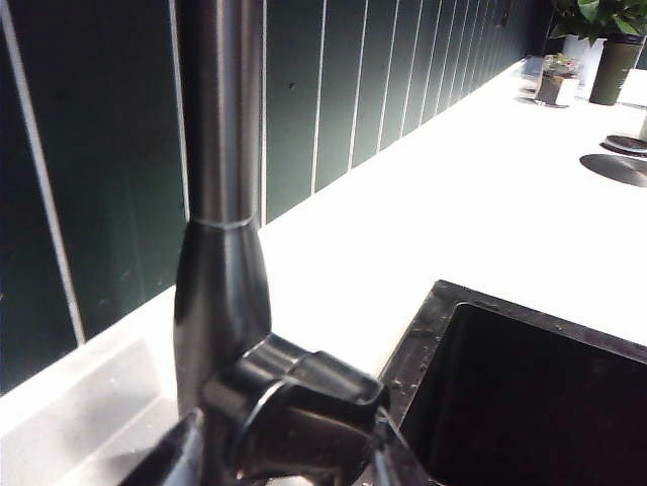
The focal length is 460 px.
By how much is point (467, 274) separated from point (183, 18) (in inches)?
13.80

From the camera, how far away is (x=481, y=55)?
2.956 ft

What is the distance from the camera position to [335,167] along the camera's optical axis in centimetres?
43.8

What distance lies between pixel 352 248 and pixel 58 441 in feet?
0.96

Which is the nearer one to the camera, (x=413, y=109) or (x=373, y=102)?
(x=373, y=102)

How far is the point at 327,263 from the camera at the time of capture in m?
0.42

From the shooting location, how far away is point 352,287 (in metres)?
0.39

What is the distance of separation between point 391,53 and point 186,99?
388mm

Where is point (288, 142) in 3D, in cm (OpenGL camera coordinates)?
(-3.3, 7.7, -34.8)

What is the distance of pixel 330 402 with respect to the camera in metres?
0.14

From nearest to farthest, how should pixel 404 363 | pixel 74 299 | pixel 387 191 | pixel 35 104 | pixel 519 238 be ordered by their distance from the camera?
pixel 35 104 < pixel 74 299 < pixel 404 363 < pixel 519 238 < pixel 387 191

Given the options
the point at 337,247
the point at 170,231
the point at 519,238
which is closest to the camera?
the point at 170,231

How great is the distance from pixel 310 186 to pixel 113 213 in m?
0.20

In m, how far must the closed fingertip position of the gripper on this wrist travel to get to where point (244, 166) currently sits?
0.09

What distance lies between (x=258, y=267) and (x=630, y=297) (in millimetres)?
381

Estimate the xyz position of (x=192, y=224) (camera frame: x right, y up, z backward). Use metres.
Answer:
(-0.050, 0.007, -0.164)

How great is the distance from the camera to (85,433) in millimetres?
224

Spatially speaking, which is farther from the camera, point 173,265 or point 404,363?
point 404,363

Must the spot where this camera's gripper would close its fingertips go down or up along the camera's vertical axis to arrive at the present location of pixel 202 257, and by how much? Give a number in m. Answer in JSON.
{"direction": "up", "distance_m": 0.033}

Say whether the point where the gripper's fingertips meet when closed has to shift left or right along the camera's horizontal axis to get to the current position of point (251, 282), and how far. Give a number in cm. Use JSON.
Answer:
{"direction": "left", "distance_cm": 2.2}

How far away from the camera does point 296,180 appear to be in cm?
37.7

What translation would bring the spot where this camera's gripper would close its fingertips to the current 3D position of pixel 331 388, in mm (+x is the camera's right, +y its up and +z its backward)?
(9, -15, -73)

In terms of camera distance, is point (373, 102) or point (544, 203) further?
point (544, 203)

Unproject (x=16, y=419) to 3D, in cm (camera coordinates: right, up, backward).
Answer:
(-13.2, -7.3, -19.1)

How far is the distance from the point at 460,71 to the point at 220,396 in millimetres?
749

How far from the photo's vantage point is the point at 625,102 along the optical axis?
51.35 inches

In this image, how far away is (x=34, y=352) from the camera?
8.01 inches
